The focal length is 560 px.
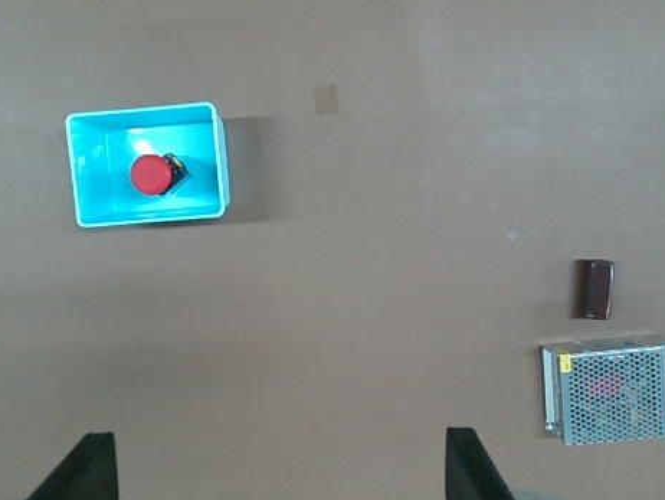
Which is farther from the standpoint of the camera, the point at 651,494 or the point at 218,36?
the point at 651,494

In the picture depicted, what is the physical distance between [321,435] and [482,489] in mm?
530

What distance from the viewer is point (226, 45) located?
57.4 centimetres

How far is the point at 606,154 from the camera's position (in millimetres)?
589

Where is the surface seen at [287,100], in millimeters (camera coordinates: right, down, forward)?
(-48, -158, 581)

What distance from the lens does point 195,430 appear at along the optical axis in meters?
0.623

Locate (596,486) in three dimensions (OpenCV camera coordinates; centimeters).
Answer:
(29.4, 26.3, 63.2)

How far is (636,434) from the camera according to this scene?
0.596m

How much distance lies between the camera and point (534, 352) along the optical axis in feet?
2.015

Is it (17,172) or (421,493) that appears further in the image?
(421,493)

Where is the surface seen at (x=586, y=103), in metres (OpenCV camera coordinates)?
(0.265, -0.154, 0.582)

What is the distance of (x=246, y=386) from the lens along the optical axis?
61.8 cm

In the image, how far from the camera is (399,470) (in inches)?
24.80

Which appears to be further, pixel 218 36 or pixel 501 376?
pixel 501 376

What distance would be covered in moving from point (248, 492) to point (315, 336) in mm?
196

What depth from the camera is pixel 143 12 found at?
0.569 metres

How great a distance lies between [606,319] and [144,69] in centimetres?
56.2

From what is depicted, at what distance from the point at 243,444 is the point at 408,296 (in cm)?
24.7

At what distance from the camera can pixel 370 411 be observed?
0.622 meters

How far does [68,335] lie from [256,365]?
0.693ft

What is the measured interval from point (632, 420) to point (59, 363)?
62.0cm
